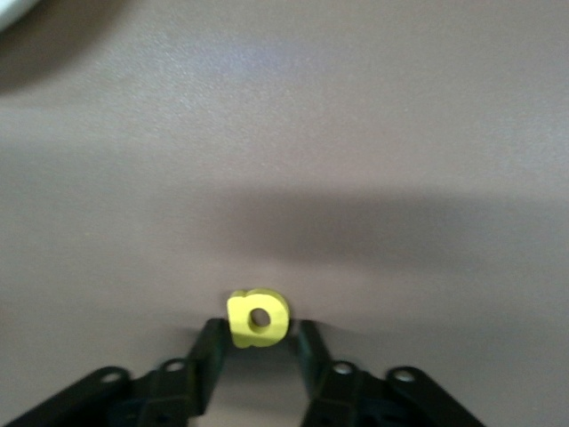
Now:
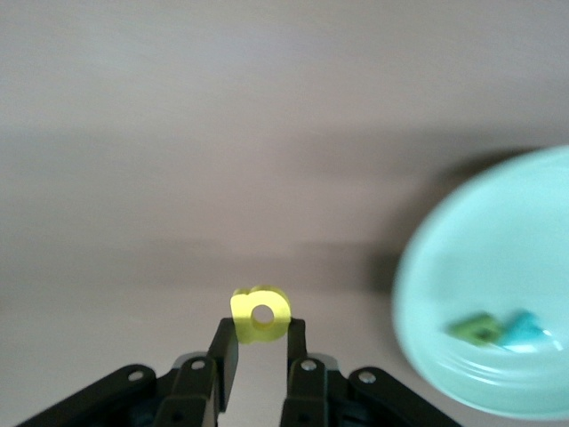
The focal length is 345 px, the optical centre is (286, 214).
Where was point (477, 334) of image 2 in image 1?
out of view
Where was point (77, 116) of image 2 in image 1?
[370, 157]
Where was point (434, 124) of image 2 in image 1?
out of view
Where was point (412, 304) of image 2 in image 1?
out of view
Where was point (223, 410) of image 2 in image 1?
on the gripper
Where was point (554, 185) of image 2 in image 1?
out of view
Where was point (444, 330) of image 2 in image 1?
out of view
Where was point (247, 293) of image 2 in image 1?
moved
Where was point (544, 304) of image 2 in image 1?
out of view
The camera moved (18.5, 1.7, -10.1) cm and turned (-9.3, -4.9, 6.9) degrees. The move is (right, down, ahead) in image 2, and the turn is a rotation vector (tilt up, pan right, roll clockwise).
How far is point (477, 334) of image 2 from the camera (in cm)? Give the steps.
In image 1: out of view, so can't triangulate
Depth: about 25.0 cm
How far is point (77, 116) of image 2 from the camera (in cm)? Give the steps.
In image 1: (370, 157)
Lens distortion: small
With the camera's turn undone = (370, 157) rotated by (9.3, 4.9, -6.9) degrees = (395, 83)
Shift in x = 395 - 77 = 318 px
Pixels from centre = 395 - 286 = 109 px
Depth = (focal length * move right - pixels from centre * move ahead) / shift = (345 * 18.5 - 109 * (-10.1)) / 318 = (6382.5 - (-1100.9)) / 318 = 7483.4 / 318 = 23.5 cm
